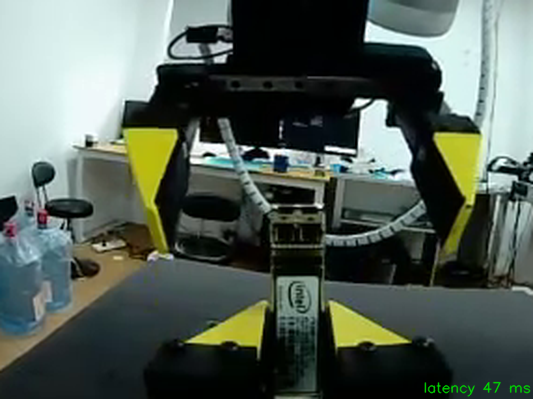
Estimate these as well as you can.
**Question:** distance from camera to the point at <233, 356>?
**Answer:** 97 millimeters.

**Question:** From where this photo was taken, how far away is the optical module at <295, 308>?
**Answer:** 121 millimeters.

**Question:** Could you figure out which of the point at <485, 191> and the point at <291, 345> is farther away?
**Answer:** The point at <485, 191>.

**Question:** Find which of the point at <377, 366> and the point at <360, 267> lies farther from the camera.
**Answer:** The point at <360, 267>.

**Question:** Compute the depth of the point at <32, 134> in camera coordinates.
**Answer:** 2175 millimeters.

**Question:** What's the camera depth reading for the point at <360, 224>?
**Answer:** 2525 millimeters.

